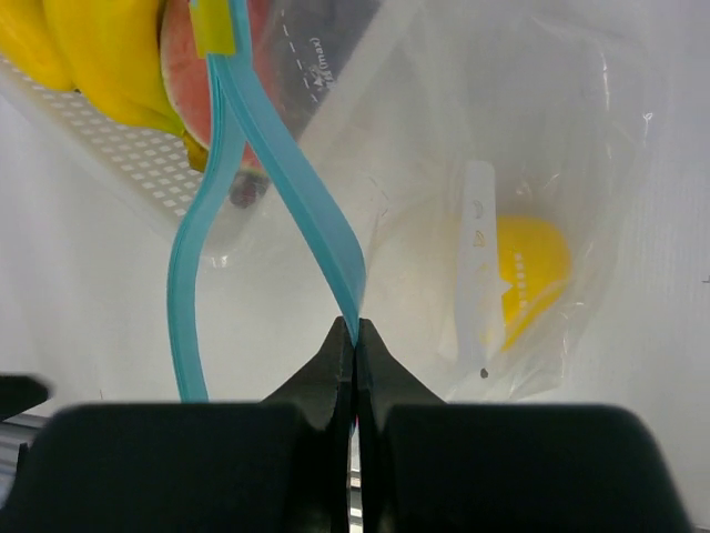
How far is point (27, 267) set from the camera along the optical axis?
49.9 centimetres

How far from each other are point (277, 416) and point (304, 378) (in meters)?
0.060

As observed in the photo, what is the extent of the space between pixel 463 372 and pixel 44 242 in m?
0.467

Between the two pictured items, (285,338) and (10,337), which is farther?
(10,337)

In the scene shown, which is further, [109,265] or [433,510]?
[109,265]

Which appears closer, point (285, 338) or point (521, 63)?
point (521, 63)

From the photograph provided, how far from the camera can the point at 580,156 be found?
0.944 feet

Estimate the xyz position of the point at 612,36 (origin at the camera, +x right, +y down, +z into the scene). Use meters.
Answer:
(0.158, -0.146, 0.267)

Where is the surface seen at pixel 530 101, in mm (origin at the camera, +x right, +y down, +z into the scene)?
(115, -114, 290)

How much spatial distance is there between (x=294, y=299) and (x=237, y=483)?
1.183 ft

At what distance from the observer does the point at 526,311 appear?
0.300 m

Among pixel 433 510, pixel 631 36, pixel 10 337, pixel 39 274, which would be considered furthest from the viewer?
pixel 10 337

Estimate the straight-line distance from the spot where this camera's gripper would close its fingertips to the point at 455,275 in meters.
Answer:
0.197

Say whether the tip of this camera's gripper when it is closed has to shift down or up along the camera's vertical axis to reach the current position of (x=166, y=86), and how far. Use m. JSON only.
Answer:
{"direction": "up", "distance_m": 0.131}

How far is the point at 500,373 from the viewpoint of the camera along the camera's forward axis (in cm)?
33.4

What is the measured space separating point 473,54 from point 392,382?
0.906ft

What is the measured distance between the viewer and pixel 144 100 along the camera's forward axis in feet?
0.888

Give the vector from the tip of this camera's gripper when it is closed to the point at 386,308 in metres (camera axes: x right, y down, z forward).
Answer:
(0.024, 0.011, 0.207)

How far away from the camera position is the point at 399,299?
1.151 feet

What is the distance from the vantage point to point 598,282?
0.301 m

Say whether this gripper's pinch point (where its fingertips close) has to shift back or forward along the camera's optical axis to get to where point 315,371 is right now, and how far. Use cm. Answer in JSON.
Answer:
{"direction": "back", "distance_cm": 5.3}

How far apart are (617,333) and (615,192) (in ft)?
0.325

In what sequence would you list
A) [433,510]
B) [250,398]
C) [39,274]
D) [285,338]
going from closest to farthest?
[433,510] → [285,338] → [250,398] → [39,274]

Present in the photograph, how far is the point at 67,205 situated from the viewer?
454 millimetres

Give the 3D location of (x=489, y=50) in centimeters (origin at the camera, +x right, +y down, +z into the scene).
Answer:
(8.8, -14.9, 29.1)

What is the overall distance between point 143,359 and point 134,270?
0.100 metres

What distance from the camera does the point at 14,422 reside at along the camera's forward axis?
1.922 feet
